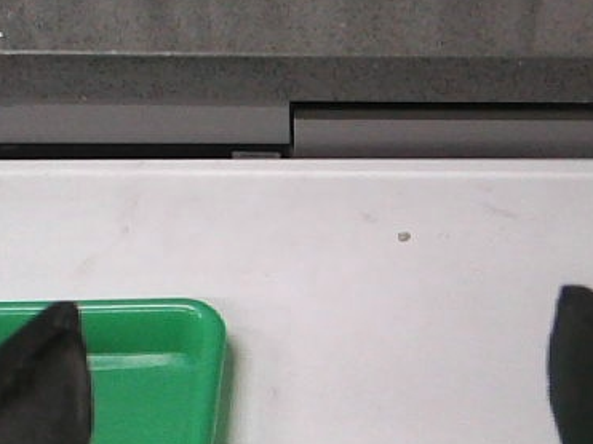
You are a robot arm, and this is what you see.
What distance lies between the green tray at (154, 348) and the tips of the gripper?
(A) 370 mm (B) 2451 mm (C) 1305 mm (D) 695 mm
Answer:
(A)
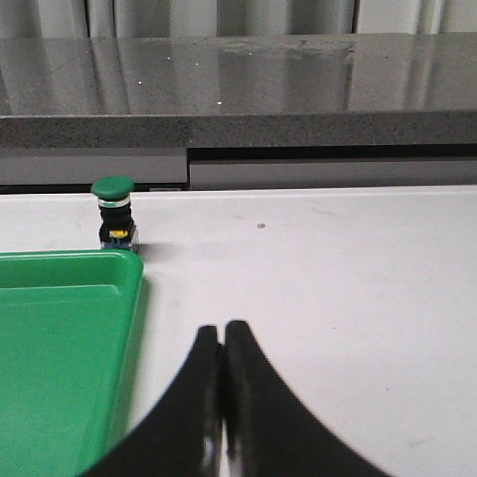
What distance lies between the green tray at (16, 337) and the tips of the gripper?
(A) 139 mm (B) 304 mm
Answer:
(B)
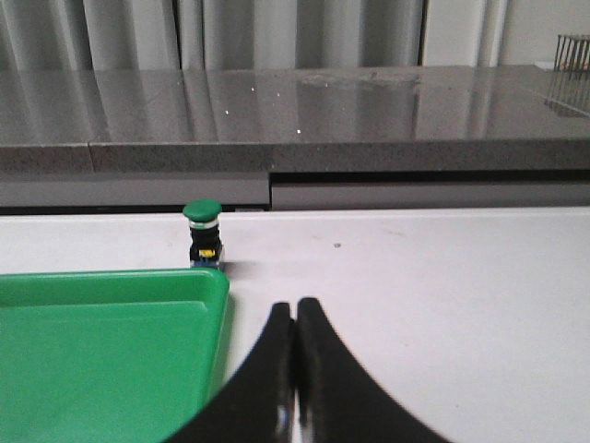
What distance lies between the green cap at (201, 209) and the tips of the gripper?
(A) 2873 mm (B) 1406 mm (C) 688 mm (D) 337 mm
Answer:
(D)
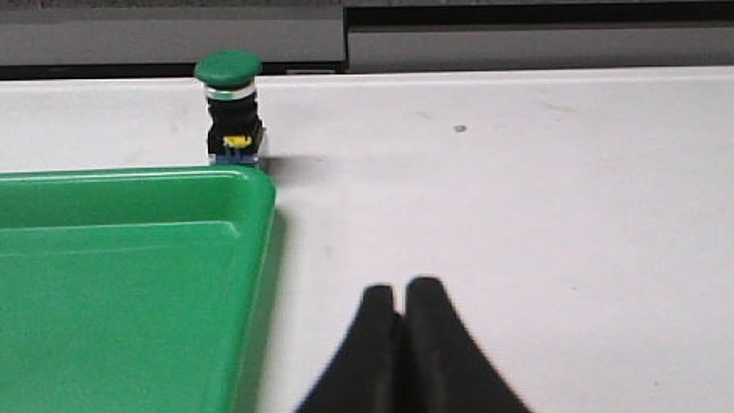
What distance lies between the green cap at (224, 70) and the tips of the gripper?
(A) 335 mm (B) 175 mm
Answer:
(A)
